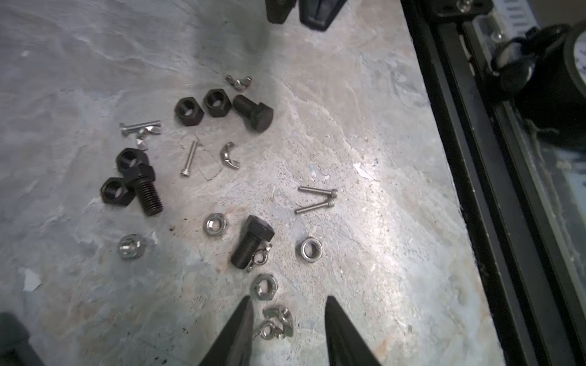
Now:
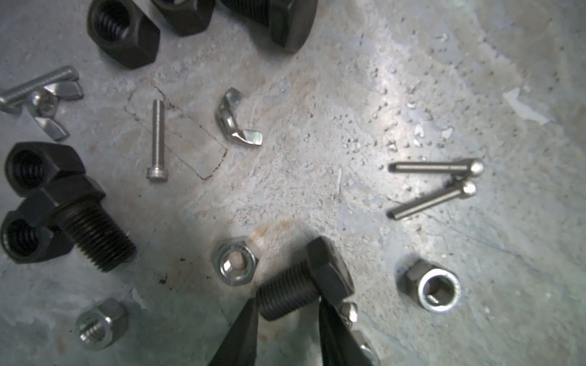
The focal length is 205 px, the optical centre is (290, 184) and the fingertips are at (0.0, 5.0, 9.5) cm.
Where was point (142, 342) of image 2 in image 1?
[149, 264]
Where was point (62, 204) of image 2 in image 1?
[140, 175]
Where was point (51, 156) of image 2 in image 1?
[140, 155]
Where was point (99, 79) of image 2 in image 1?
[170, 128]
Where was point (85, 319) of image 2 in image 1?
[127, 239]
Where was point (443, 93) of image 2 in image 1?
[326, 159]
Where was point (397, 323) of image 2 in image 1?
[293, 272]
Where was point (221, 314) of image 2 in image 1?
[198, 253]
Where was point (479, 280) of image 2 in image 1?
[338, 253]
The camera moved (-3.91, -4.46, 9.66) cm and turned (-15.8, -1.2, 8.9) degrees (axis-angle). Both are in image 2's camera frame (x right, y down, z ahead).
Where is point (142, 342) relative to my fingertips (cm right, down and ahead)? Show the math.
In image 1: (149, 264)
Lens distortion: small
With the camera's turn undone = (149, 264) rotated by (15.8, 1.2, -8.9) degrees = (174, 222)
Shift in y = 222 - 342 = -120 px
Pixels from centre = 222 - 184 = 38 px
Depth = (focal length · move down - pixels from centre · move ahead) / shift = (205 · (-4.46) - 38 · 9.66) / (-120) = (-914.3 - 367.08) / (-120) = -1281.38 / (-120) = 10.7 cm
Right of the camera ≈ -7.7 cm
Down from the camera ≈ 7.8 cm
Offset = (right, down, depth) - fingertips = (-7.7, 7.8, 10.7) - (0.0, 5.0, 9.5) = (-7.7, 2.8, 1.2) cm
Would closing now pinch that exact spot? no
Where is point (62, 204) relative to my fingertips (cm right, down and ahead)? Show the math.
In image 1: (140, 175)
Lens distortion: small
With the camera's turn undone = (140, 175) rotated by (15.8, 1.2, -8.9) degrees = (137, 141)
Shift in x = 137 - 62 = 75 px
Pixels from centre = 137 - 290 = -153 px
Depth = (focal length · move right - pixels from centre · move ahead) / shift = (205 · (-3.91) - (-153) · 9.66) / 75 = (-801.55 - (-1477.98)) / 75 = 676.43 / 75 = 9.0 cm
Right of the camera = (x - centre x) · depth / focal length = (62 - 290) · 9.0 / 205 = -10.0 cm
Down from the camera = (y - centre y) · depth / focal length = (204 - 184) · 9.0 / 205 = 0.9 cm
Offset = (right, down, depth) - fingertips = (-10.0, 0.9, 9.0) - (0.0, 5.0, 9.5) = (-10.0, -4.1, -0.5) cm
Would closing now pinch that exact spot? no
